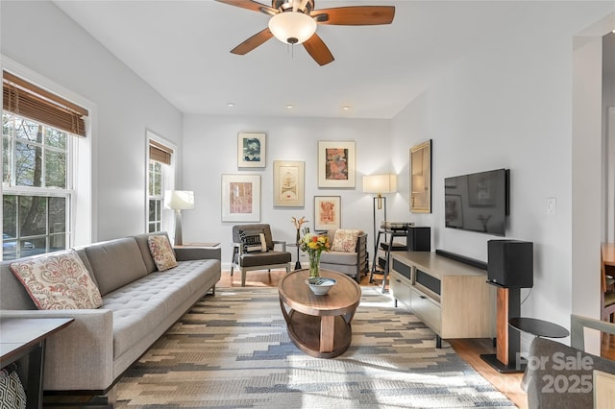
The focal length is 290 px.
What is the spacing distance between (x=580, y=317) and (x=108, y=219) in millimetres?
3835

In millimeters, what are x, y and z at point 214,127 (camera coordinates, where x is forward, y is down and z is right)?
(5289, -1413, -1694)

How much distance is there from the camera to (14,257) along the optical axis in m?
2.16

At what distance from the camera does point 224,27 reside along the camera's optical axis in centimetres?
260

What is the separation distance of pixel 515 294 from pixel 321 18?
2358mm

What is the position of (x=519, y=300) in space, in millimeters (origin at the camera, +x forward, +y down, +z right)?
(2062, 688, 1510)

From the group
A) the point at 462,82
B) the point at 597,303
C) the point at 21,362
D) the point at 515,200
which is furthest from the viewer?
the point at 462,82

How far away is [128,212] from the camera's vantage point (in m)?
3.46

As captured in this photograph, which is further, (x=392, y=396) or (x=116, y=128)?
(x=116, y=128)

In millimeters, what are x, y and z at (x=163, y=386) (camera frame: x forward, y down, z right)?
(1882, 1184, -934)

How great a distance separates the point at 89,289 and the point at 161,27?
2279 mm

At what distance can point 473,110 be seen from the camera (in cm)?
293

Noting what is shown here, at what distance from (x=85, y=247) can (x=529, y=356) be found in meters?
3.07

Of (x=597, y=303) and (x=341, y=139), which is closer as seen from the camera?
(x=597, y=303)

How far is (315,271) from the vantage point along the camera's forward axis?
2.80 meters

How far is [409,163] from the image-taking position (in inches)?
180

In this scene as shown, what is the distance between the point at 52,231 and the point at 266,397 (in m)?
2.30

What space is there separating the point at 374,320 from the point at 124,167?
3.28 m

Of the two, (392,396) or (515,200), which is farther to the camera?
(515,200)

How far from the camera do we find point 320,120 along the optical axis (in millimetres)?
5398

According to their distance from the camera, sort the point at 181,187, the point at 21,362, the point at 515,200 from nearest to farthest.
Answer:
the point at 21,362
the point at 515,200
the point at 181,187

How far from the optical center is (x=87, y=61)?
272cm

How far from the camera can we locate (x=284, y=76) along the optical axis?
3.60 metres
